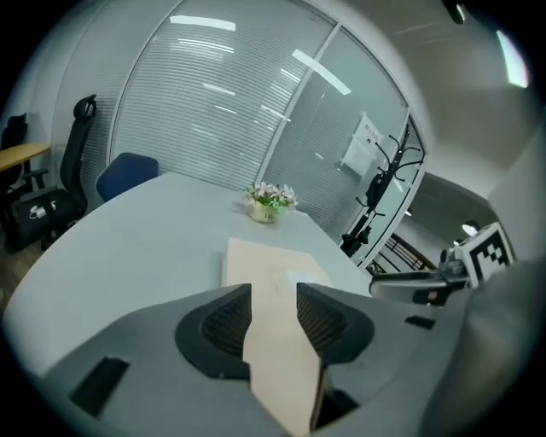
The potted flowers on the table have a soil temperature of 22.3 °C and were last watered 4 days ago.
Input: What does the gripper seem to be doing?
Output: It seems to be gripping or moving a flat, pale, board-like object at the white table.
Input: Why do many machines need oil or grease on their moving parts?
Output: It reduces friction and wear between the parts.
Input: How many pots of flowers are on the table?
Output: One
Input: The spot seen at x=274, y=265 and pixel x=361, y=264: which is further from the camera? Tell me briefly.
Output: Farther: pixel x=361, y=264
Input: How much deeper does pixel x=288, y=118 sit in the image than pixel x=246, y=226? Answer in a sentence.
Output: It's 7.9 in deeper.
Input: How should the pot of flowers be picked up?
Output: Gently, by the pot
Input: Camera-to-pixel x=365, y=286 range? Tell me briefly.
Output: About 16.3 in.
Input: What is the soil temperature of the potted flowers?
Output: 22.3 °C
